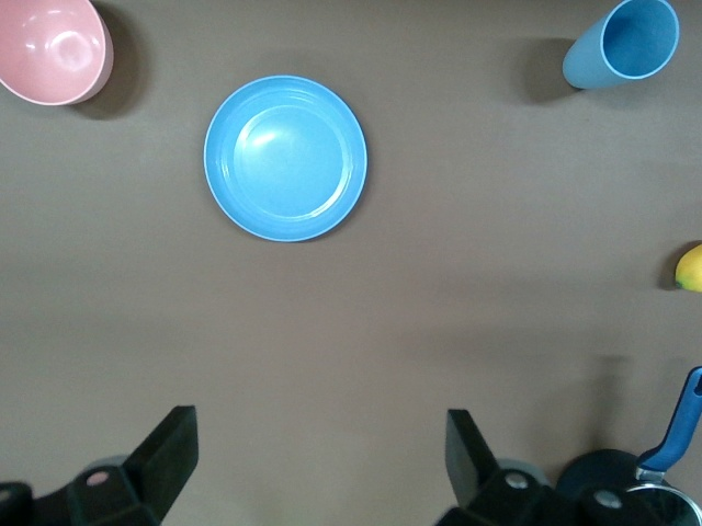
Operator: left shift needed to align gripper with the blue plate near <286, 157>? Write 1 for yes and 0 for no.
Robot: 1
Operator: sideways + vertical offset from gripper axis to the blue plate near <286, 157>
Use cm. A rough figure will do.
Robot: You'd move 7 centimetres left and 15 centimetres up.
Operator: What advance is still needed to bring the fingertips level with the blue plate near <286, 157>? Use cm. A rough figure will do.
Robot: It's 39 centimetres.
